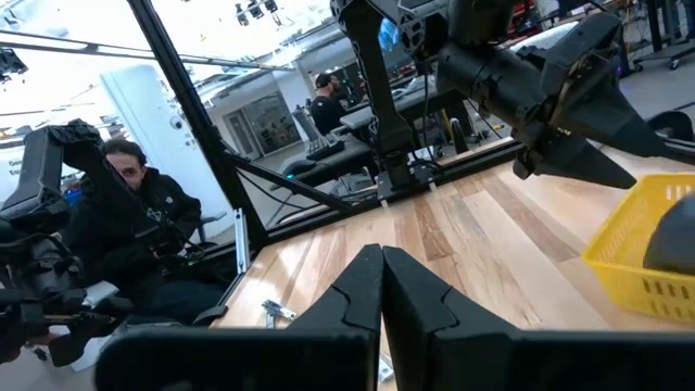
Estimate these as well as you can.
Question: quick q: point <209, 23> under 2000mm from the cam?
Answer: no

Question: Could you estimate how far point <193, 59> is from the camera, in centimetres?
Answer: 431.1cm

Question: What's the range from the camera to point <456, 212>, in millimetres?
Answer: 604mm

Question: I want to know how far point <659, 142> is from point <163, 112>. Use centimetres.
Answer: 396.2cm

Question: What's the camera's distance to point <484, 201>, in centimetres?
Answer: 59.8cm

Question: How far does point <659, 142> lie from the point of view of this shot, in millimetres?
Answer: 260mm

